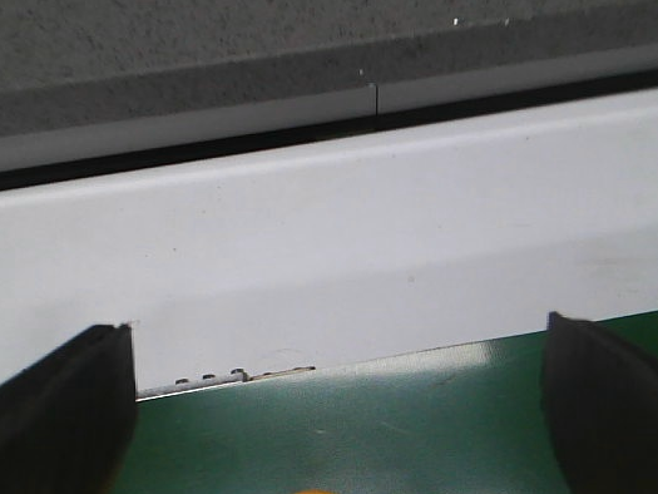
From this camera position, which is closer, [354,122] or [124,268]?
[124,268]

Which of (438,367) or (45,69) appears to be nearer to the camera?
(438,367)

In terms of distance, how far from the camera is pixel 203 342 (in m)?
0.38

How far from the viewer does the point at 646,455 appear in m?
0.08

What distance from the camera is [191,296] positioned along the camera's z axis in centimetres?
39.5

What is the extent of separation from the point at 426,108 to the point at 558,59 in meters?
0.09

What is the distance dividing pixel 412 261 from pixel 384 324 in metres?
0.05

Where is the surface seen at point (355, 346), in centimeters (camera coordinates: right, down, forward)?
(1.6, 6.0, 37.1)

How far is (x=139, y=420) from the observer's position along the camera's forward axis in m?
0.30

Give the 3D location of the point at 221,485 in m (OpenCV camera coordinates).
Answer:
(-0.048, 0.107, 0.284)

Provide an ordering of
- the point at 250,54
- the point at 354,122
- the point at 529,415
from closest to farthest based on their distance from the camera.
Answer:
the point at 529,415
the point at 250,54
the point at 354,122

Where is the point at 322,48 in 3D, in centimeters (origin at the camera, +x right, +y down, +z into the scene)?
(-0.4, -11.7, 35.8)

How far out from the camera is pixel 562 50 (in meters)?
0.39

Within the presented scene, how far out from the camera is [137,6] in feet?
1.25

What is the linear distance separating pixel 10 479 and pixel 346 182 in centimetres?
36.6

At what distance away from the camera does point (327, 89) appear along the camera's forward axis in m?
0.40

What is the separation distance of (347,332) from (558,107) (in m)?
0.23

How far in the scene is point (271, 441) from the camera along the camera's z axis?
290mm

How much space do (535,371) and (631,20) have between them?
0.744 feet

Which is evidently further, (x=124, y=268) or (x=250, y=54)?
(x=124, y=268)

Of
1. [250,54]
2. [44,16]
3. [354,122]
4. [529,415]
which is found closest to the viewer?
[529,415]

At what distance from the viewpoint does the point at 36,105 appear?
1.223 ft

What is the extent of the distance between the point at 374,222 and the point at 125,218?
17.1 centimetres
